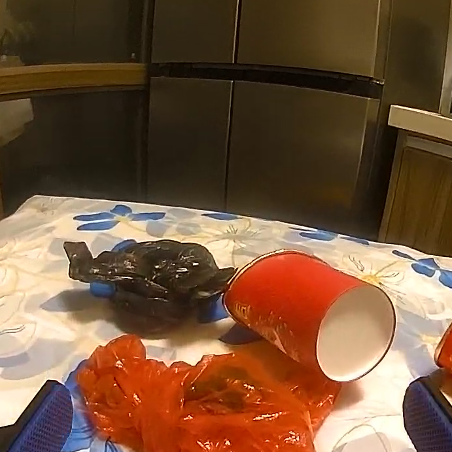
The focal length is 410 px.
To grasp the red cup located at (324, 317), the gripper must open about 0.051 m.
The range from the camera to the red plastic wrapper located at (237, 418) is 0.136 m.
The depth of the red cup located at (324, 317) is 0.187 m.
